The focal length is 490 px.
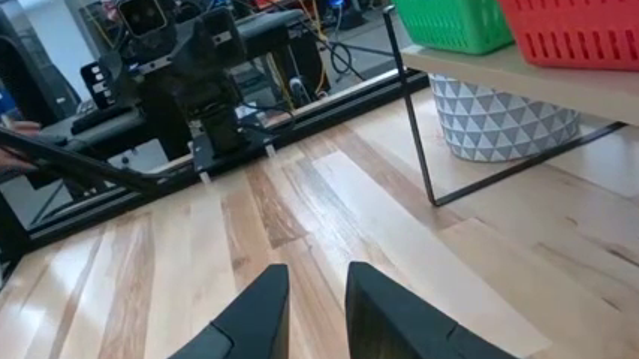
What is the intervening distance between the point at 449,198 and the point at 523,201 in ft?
0.21

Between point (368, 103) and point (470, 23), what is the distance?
0.49 m

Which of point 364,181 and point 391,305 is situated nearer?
point 391,305

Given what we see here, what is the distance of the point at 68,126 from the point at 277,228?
1.01 meters

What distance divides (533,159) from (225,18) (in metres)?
0.36

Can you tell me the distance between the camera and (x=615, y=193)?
40.0cm

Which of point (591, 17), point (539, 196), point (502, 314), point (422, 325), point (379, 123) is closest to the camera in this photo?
point (422, 325)

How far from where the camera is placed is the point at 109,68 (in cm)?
53.1

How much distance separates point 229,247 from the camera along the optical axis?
516 mm

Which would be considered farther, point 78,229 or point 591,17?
point 78,229

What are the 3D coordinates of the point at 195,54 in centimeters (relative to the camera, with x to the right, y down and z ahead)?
(-14.5, -14.5, 55.3)

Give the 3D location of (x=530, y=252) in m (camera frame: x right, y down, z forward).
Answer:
(0.154, 0.054, 0.369)

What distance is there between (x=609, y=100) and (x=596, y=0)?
4.1 cm

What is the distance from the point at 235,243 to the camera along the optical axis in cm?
52.0

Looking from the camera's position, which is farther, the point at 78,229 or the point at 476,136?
the point at 78,229

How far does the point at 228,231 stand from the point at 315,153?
0.625 ft

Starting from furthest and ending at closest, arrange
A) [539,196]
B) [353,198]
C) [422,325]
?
1. [353,198]
2. [539,196]
3. [422,325]

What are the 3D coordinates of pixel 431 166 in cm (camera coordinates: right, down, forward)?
(11.9, -1.3, 53.6)

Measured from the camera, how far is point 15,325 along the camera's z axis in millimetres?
505

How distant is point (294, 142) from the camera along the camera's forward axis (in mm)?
772

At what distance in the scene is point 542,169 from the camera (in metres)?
0.46

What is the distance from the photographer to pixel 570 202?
1.337ft

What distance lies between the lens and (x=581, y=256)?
35.0 centimetres
